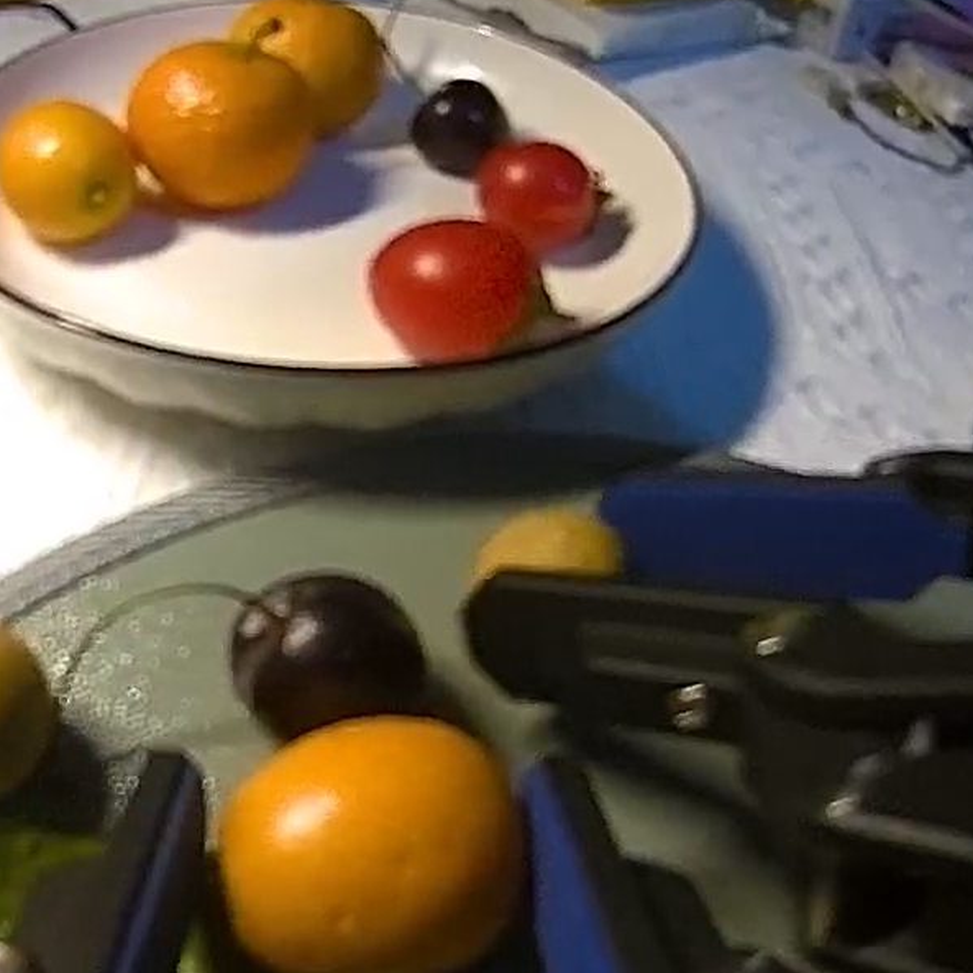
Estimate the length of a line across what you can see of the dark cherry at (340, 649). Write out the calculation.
Real size: about 2.5 cm
Edges: (229, 668), (418, 636)
Size in pixels = sqrt((418 - 229)^2 + (668 - 636)^2) = 192 px
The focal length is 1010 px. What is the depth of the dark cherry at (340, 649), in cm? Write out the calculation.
Depth = focal length * real size / size in pixels = 1010 * 2.5 / 192 = 13.2 cm
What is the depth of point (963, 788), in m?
0.065
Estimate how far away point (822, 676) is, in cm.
8.6
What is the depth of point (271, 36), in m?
0.233
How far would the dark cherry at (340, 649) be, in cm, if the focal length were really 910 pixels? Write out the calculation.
Depth = focal length * real size / size in pixels = 910 * 2.5 / 192 = 11.8 cm
